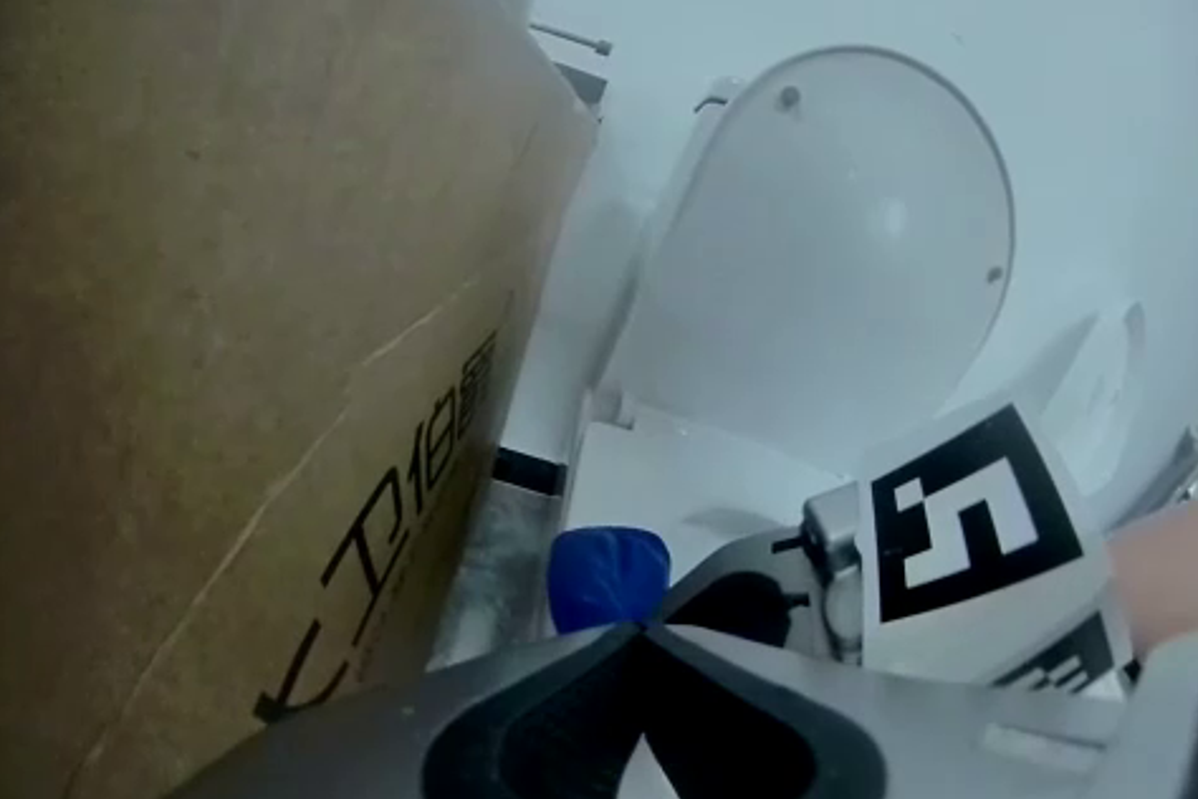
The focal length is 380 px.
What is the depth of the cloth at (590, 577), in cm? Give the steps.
Real span ≈ 6.6 cm
Edges: (548, 585), (667, 565)
Span in pixels = √((667 - 548)² + (585 - 565)²) = 121 px
Depth = focal length · real span / span in pixels = 380 · 6.6 / 121 = 20.7 cm
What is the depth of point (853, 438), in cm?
40.2
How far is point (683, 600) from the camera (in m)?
0.18
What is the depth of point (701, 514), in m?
0.32
